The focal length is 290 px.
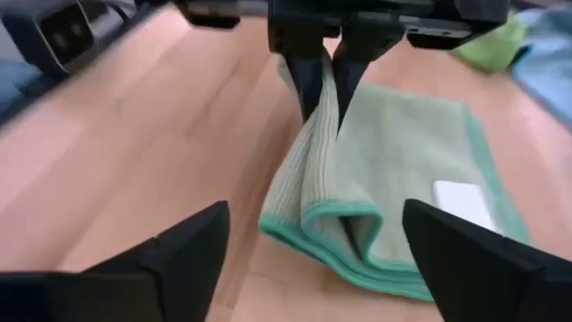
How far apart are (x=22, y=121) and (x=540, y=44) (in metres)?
0.546

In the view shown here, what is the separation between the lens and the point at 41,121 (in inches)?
8.04

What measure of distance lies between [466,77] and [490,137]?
100mm

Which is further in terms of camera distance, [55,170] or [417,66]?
[417,66]

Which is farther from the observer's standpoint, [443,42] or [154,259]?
[443,42]

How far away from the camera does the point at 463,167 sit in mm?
239

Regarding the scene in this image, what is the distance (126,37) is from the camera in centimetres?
28.0

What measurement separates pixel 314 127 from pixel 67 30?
202 mm

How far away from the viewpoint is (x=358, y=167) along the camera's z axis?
0.715 feet

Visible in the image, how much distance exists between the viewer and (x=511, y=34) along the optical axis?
0.351 metres

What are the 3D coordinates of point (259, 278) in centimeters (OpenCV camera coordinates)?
(-1.5, 6.5, 16.2)

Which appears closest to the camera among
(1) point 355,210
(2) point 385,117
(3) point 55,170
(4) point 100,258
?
(1) point 355,210

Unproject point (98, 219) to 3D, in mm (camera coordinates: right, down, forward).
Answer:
(-108, 34, 168)

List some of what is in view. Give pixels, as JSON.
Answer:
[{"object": "teal hem", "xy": [336, 214]}]

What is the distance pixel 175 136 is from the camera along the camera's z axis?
8.46 inches

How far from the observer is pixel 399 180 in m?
0.217

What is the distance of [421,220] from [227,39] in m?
0.277

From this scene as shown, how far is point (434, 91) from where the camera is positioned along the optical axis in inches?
12.13
